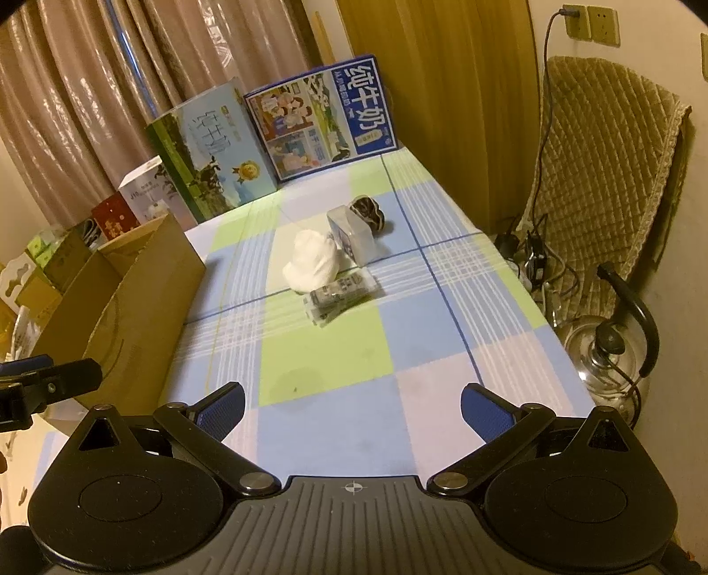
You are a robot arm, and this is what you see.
If I'm looking through this camera, how far away is the spot at pixel [411, 234] in mm? Use a full sentence. -> The camera is separated from the spot at pixel [411, 234] by 455 millimetres.
Checking: how far is the spot at pixel [334, 161] from my camera right now in mm? Use a full sentence. -> The picture puts the spot at pixel [334, 161] at a depth of 678 millimetres.
Taking depth into account, what's the distance between the spot at pixel [414, 173] and the spot at pixel [334, 161] in mm? Use a full sentence. -> Measured point to point, the spot at pixel [414, 173] and the spot at pixel [334, 161] are 198 millimetres apart.
which one is more distant the spot at pixel [507, 265] or the spot at pixel [414, 173]
Use a full sentence. -> Of the spot at pixel [507, 265] and the spot at pixel [414, 173], the one sitting further away is the spot at pixel [414, 173].
Depth to the spot at pixel [228, 42], please. (in mm) Use a full sentence. -> The depth at the spot at pixel [228, 42] is 1016 millimetres.
Compute the depth of the spot at pixel [118, 516] in camera coordinates. (in mm) Use a full sentence. -> By my estimate, the spot at pixel [118, 516] is 38 millimetres from the camera.
How far into the scene is the spot at pixel [96, 260], counting from the camera in mm? Tell me briefly. -> The depth of the spot at pixel [96, 260] is 488 millimetres.
